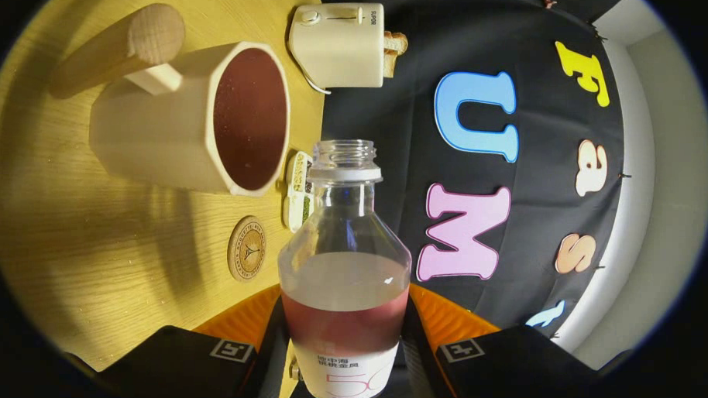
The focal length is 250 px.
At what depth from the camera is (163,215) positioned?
152mm

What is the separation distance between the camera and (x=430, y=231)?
743mm

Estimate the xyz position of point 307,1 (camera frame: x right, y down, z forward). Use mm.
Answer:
(-107, -514, 399)

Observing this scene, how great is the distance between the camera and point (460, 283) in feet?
2.477

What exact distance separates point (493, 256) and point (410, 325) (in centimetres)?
79.3

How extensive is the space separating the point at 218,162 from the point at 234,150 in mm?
57

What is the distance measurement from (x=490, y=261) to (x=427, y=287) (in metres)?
0.235

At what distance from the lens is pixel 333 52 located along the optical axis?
0.353 m

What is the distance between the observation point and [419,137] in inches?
28.55

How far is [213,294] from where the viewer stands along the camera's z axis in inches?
7.86

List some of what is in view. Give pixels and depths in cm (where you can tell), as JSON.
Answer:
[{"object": "cream toaster", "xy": [340, 44], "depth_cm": 33.6}, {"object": "wooden table", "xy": [80, 238]}, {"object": "round coaster", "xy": [248, 247], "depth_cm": 26.3}, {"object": "clear bottle", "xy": [344, 230]}, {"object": "cream cup", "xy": [189, 121], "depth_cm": 6.5}, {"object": "wooden handle", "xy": [119, 48]}]

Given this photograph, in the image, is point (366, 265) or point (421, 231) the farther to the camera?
point (421, 231)

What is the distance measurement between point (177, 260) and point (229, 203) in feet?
0.318

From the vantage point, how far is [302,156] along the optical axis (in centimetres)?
42.1

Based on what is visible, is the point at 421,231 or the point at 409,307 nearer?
the point at 409,307

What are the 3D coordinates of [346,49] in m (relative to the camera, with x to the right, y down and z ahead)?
(-0.011, -0.278, 0.345)

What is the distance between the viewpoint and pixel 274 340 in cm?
8.5

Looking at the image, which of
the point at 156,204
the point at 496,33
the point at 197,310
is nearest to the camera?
the point at 156,204
